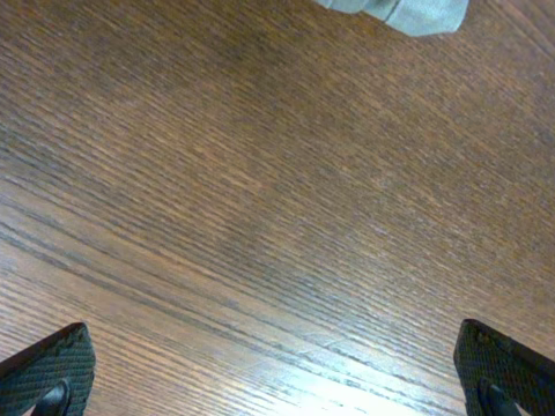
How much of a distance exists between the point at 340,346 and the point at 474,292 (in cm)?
6.5

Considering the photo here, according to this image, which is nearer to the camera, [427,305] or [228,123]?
[228,123]

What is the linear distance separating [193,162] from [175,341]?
0.229ft

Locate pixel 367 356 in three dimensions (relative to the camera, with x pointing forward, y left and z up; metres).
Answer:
(0.161, -0.039, -0.064)

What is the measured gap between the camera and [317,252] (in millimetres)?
150

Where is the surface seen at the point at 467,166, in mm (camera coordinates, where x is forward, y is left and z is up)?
(155, -79, 17)

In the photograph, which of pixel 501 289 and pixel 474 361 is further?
pixel 501 289

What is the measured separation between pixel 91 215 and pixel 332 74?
0.333 ft

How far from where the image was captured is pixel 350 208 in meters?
0.150

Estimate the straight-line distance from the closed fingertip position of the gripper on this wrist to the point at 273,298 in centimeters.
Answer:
5.5

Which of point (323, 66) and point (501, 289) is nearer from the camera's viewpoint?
point (323, 66)

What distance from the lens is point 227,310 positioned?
0.484 feet

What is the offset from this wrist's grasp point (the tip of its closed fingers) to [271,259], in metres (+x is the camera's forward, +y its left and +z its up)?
(0.052, 0.002, 0.014)

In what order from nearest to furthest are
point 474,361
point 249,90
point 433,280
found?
point 474,361, point 249,90, point 433,280

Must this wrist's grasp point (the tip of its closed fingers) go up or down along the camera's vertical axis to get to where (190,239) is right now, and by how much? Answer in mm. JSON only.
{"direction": "up", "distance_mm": 22}

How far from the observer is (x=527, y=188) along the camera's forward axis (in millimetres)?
162

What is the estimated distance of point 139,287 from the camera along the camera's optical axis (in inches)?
5.52

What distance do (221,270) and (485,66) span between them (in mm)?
133

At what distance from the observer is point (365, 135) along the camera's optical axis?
14.6cm

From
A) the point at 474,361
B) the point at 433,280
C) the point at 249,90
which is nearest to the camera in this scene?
the point at 474,361

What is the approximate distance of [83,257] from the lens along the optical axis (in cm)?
13.5

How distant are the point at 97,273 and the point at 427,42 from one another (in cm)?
15.2

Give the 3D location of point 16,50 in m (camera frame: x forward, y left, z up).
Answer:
(0.121, 0.085, 0.052)

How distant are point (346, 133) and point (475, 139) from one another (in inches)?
2.20

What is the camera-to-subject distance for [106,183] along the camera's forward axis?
0.133m

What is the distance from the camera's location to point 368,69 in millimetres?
142

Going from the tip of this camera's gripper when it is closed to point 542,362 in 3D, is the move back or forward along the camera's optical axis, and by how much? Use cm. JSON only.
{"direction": "back", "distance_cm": 2.6}
